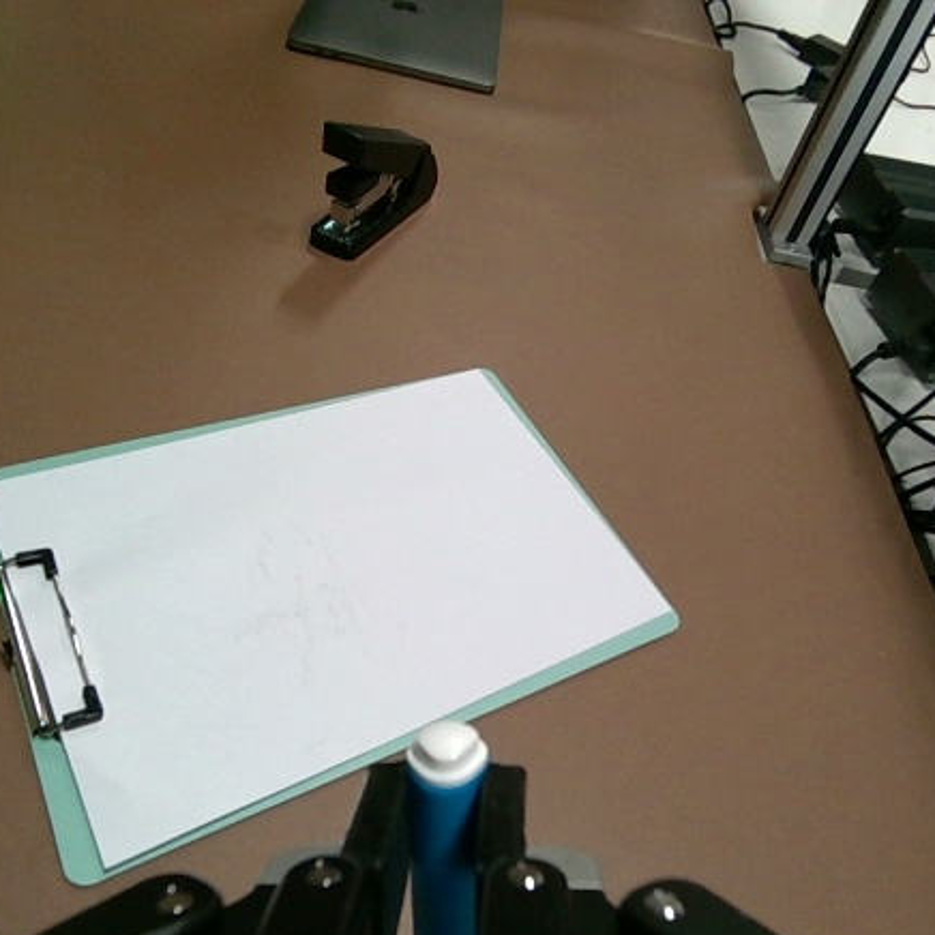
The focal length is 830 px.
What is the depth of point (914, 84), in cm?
122.9
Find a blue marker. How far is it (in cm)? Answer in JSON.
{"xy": [449, 755], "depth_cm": 14.4}
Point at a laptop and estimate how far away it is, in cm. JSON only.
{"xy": [440, 41], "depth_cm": 88.6}
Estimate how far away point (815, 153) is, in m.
0.721
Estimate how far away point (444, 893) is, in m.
0.152
